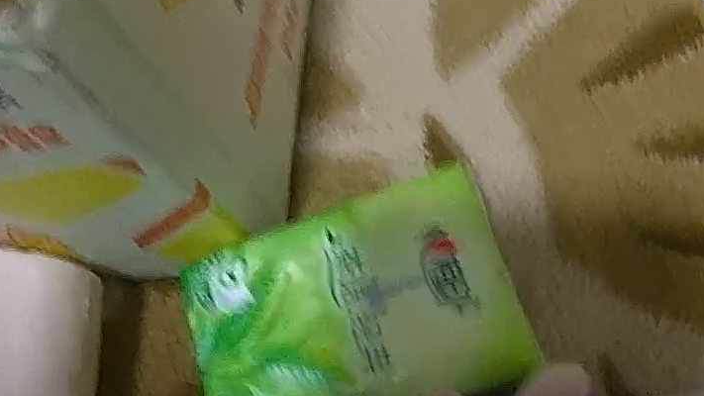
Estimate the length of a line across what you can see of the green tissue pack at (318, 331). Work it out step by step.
True size ~ 7.1 cm
Edges: (201, 374), (504, 264)
Apparent size = sqrt((504 - 201)**2 + (374 - 264)**2) = 322 px
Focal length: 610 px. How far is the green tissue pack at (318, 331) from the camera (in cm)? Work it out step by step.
Distance = focal length * true size / apparent size = 610 * 7.1 / 322 = 13.5 cm
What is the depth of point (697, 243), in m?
0.148
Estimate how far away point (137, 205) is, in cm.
12.5
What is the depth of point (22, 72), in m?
0.078
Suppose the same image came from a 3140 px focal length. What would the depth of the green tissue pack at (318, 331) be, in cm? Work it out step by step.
Distance = focal length * true size / apparent size = 3140 * 7.1 / 322 = 69.2 cm
